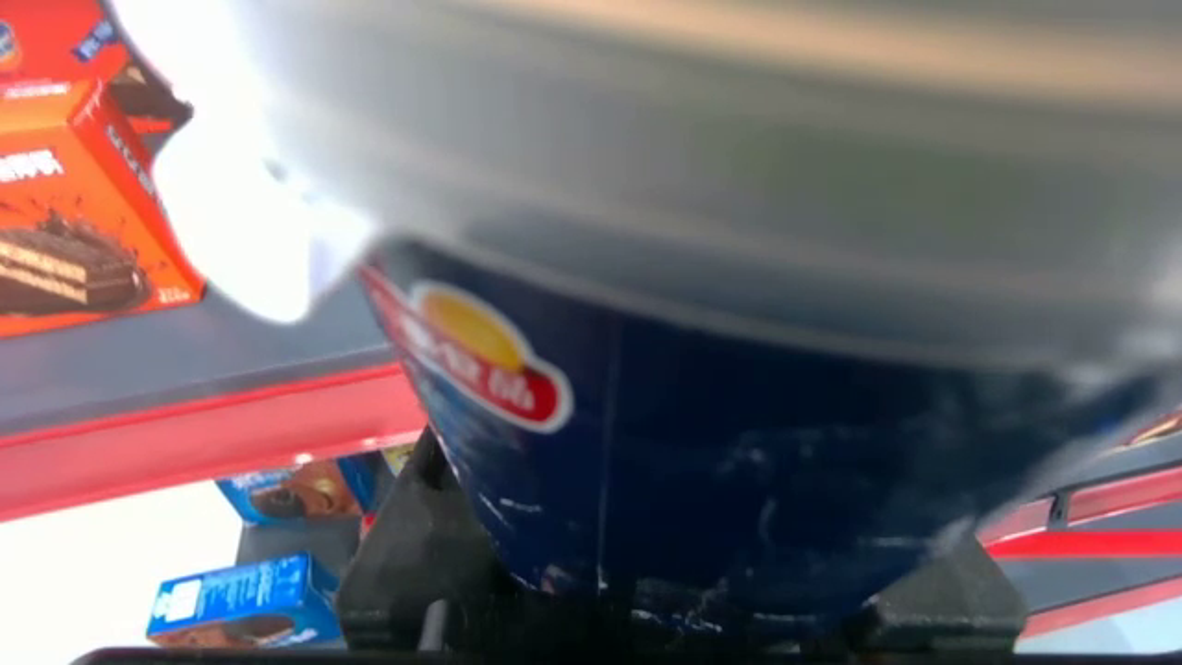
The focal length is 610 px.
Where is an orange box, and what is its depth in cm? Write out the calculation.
Location: (93, 259)
Edges: (94, 81), (101, 316)
Size in pixels = √((101 − 94)² + (316 − 81)²) = 235 px
Physical size ≈ 10.4 cm
Depth = focal length × physical size ÷ size in pixels = 610 × 10.4 ÷ 235 = 27.0 cm
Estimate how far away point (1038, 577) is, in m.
0.857
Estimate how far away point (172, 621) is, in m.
0.483
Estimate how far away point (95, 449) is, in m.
0.252
